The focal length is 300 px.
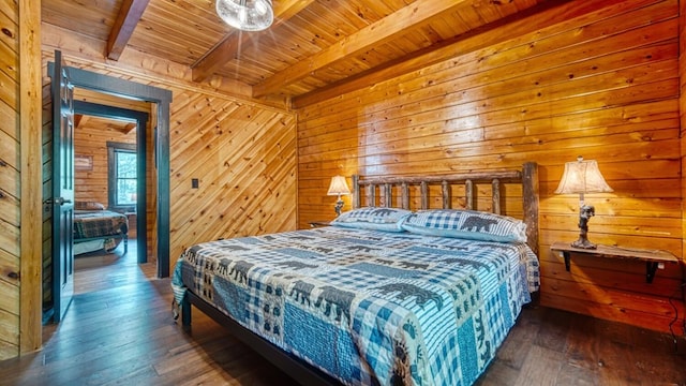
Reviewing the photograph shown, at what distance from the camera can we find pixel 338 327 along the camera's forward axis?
3.49 ft

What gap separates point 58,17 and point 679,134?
4.79 metres

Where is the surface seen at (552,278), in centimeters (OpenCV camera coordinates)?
(170, 69, 241)

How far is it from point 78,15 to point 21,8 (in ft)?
2.94

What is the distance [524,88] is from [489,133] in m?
0.44

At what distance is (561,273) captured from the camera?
93.3 inches

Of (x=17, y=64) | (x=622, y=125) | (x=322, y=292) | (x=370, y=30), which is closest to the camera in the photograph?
(x=322, y=292)

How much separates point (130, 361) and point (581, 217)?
3.00 metres

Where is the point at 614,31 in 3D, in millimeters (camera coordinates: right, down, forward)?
(1948, -1156, 2125)

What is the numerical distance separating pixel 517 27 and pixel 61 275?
4134mm

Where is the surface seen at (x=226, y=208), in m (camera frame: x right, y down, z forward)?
(-1.50, 0.20, 3.82)

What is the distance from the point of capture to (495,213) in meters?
2.51

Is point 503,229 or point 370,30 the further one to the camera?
point 370,30

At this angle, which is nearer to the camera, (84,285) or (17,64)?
(17,64)

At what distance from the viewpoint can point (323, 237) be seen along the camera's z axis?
2.48 metres

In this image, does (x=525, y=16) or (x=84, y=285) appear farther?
(x=84, y=285)

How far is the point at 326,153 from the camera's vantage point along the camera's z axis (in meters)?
4.14

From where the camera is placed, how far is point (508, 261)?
1.80 metres

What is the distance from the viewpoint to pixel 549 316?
225 cm

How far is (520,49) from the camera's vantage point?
2.52 meters

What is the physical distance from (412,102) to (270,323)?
2.67 metres

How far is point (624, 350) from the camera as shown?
1.77 m

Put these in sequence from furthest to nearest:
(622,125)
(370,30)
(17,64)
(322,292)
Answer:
1. (370,30)
2. (622,125)
3. (17,64)
4. (322,292)
